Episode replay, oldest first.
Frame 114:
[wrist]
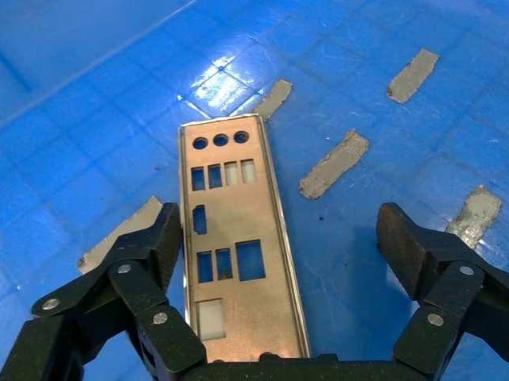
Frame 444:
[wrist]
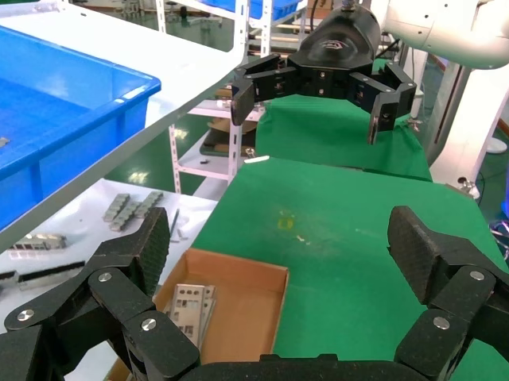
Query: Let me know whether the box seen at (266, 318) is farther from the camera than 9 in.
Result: Yep.
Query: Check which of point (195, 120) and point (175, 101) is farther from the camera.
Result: Point (195, 120) is further away.
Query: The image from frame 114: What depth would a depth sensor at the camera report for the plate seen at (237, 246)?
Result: Maybe 6.4 in.
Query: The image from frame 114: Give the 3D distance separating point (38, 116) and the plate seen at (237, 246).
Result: Looks like 6.2 in.
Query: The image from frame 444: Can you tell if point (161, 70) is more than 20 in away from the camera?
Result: Yep.
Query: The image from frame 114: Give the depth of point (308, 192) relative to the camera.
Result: Close to 6.9 in.
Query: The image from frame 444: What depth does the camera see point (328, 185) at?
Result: 34.1 in or so.
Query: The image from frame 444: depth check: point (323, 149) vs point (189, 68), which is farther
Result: Point (323, 149) is farther.
